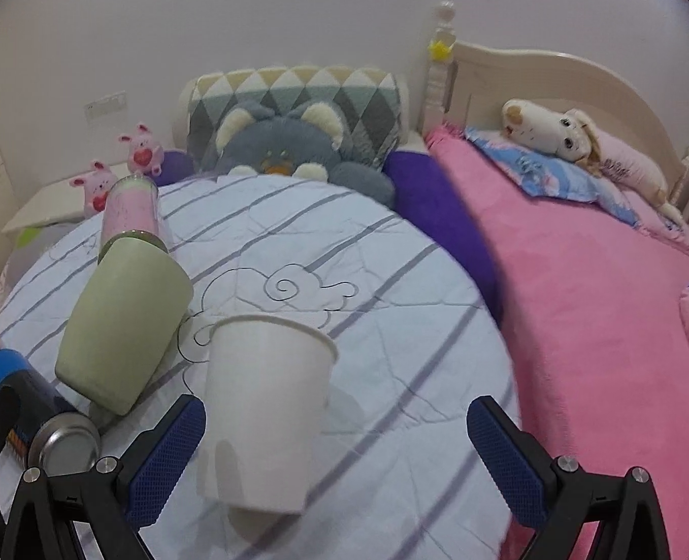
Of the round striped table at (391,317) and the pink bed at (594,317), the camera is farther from the pink bed.
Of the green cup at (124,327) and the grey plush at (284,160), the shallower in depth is the green cup.
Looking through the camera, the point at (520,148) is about eight hundred seven millimetres away.
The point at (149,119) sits nine hundred fifty-three millimetres from the camera.
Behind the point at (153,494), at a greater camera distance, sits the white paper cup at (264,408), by sixty-one millimetres.
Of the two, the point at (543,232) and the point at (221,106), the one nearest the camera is the point at (543,232).
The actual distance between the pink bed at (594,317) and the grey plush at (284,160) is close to seven hundred eighty-seven millimetres.
